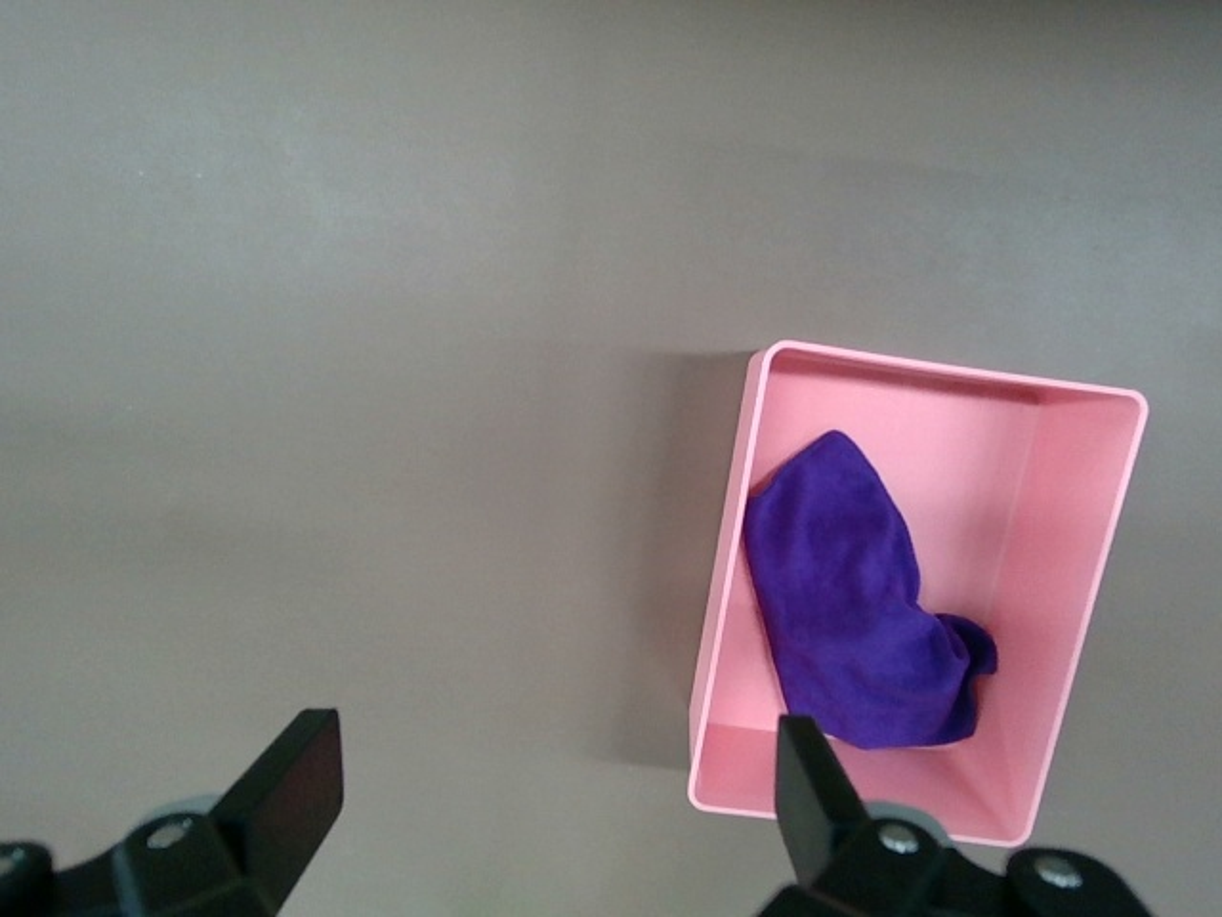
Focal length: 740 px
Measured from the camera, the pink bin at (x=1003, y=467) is twenty-two inches away.
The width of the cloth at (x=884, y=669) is five inches.
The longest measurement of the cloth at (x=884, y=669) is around ten inches.
